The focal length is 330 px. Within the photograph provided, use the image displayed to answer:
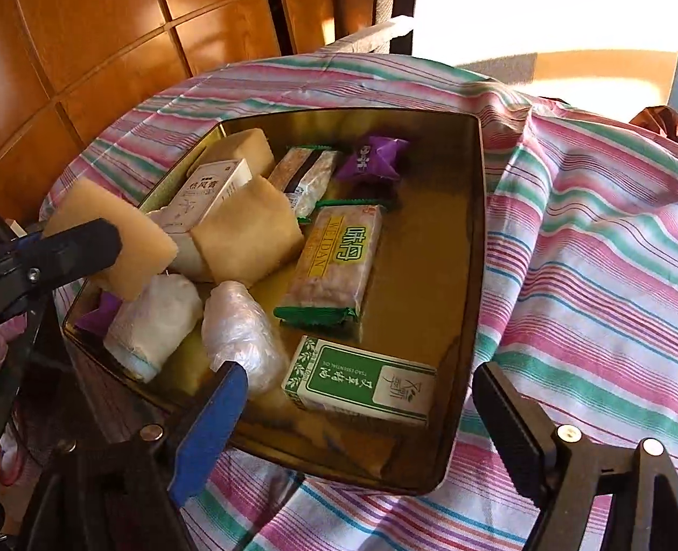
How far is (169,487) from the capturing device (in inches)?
2.23

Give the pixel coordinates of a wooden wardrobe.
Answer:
(96, 4)

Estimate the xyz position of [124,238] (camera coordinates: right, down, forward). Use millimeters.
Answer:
(-86, -14, 111)

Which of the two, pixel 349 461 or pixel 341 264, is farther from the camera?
pixel 341 264

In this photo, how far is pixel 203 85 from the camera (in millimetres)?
592

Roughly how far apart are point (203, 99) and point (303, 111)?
371 millimetres

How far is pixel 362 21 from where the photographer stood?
1076 mm

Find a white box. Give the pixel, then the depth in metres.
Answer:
(210, 193), 0.238 metres

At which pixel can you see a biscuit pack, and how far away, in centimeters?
(340,263), 21.0 centimeters

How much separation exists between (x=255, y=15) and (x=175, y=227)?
1064 mm

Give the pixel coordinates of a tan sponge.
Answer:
(247,235)

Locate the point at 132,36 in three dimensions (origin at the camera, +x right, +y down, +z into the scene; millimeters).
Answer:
(-566, -631, 579)

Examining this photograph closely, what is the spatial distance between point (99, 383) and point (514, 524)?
12.31 inches

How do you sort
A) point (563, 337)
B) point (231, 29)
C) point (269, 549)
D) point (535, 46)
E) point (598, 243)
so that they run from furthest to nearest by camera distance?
point (231, 29) → point (535, 46) → point (598, 243) → point (563, 337) → point (269, 549)

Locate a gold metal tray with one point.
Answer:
(474, 218)

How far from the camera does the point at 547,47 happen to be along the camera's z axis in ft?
1.847

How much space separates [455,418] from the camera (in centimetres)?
11.8

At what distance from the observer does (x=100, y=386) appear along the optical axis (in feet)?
0.708

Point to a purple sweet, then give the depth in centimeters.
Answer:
(371, 160), 26.2 centimeters

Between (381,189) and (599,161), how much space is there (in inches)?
9.72

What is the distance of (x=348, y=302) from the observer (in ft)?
0.631

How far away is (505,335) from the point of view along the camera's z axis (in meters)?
0.190

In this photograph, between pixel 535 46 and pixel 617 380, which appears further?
pixel 535 46
